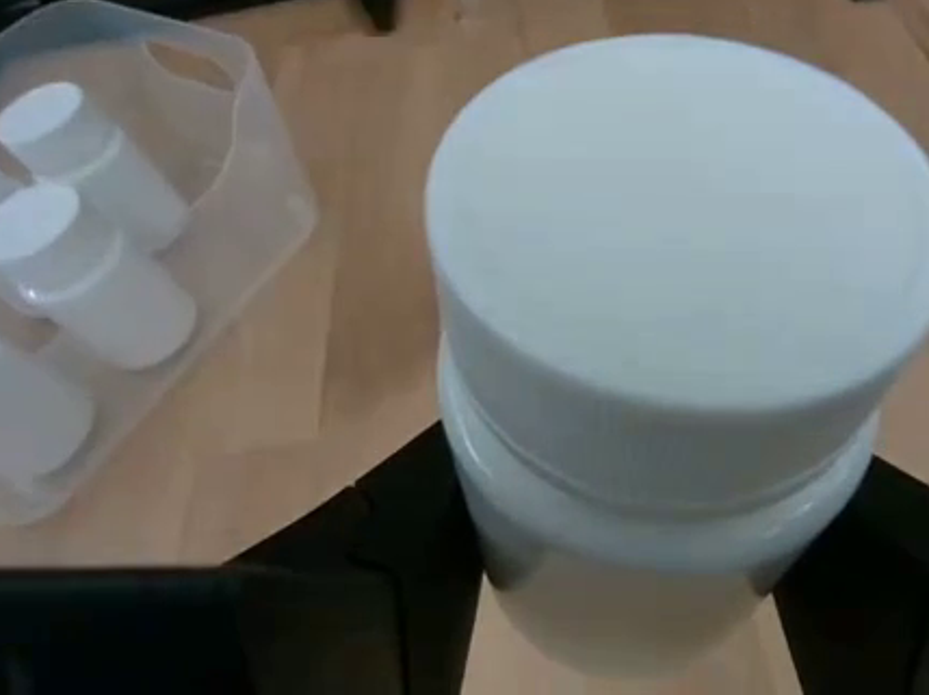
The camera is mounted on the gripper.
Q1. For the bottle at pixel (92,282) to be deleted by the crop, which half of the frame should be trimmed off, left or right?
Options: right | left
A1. left

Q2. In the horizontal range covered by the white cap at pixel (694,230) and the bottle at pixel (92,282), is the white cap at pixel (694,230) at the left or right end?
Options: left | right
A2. right

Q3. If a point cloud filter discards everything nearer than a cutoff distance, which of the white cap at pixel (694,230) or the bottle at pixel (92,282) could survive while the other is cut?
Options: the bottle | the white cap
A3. the bottle

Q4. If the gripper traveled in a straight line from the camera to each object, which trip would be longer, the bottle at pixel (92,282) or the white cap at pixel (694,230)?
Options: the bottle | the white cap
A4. the bottle

